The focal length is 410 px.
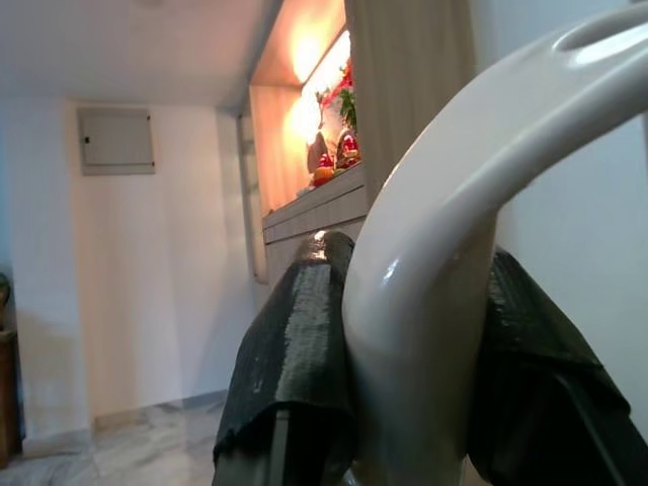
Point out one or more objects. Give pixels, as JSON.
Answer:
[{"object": "lit altar niche", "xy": [314, 132]}]

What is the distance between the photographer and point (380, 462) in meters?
0.06

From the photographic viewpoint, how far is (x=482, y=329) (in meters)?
0.06

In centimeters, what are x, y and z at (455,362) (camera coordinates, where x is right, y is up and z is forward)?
(1.9, -1.8, 6.0)

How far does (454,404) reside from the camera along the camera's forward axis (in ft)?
0.21

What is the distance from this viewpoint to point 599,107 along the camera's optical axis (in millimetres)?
65

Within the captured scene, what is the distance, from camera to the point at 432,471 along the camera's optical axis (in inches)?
2.54

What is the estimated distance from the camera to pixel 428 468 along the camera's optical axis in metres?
0.06

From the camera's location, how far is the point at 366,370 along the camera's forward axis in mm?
62

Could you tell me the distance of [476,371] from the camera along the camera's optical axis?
62 mm

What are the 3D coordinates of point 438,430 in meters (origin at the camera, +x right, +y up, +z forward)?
(0.018, -0.030, 0.064)
